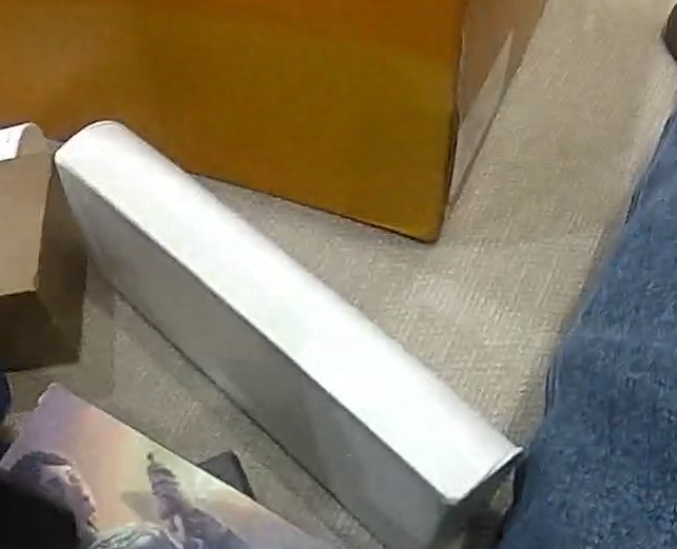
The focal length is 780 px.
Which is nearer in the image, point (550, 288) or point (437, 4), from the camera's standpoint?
point (437, 4)

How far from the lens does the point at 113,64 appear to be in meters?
0.257

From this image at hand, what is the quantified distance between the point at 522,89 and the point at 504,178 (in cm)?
5.9

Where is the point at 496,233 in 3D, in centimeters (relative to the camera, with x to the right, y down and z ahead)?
(5.7, -1.6, 28.0)

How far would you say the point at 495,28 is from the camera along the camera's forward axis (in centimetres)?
24.5

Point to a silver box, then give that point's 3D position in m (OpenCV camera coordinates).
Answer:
(289, 357), at (-0.011, 0.019, 0.182)

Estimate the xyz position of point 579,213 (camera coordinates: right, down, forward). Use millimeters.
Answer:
(90, -25, 287)

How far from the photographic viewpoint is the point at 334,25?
8.28 inches

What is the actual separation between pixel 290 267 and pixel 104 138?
0.072 metres

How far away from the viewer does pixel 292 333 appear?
0.185 m

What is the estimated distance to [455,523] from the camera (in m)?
0.181

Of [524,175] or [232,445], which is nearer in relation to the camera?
[232,445]

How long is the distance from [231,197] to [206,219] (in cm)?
8.6

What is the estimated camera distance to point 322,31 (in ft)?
0.700

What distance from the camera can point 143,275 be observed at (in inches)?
8.86

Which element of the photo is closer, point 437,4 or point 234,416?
point 437,4

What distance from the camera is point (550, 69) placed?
1.118 ft
